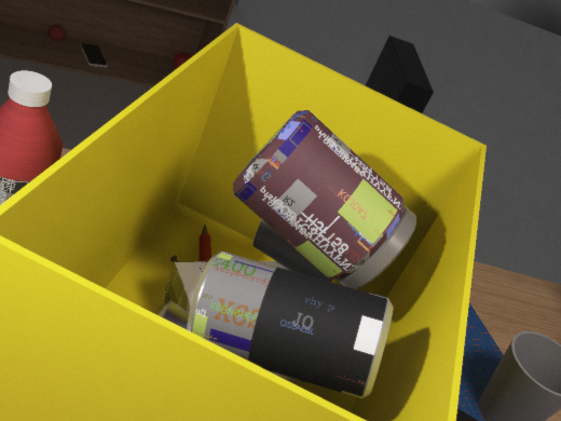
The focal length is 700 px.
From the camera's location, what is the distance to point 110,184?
50.8cm

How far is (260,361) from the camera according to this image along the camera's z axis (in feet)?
1.429

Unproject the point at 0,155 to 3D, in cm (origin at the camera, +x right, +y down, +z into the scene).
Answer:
(-21.5, -4.2, 54.1)

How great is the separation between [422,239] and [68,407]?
41.9 cm

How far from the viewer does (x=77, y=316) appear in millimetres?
353

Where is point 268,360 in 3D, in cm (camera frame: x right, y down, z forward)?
(-0.8, 9.3, 43.2)

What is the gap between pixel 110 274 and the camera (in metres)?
0.636

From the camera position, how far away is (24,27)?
2.512 m

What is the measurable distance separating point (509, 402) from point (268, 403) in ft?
1.277

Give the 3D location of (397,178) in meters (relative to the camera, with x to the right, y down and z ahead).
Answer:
(0.115, -0.031, 0.682)

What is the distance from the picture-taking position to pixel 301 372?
1.415ft

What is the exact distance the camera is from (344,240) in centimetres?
51.2

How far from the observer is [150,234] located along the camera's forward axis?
71.6 centimetres

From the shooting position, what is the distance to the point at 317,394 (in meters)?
0.630
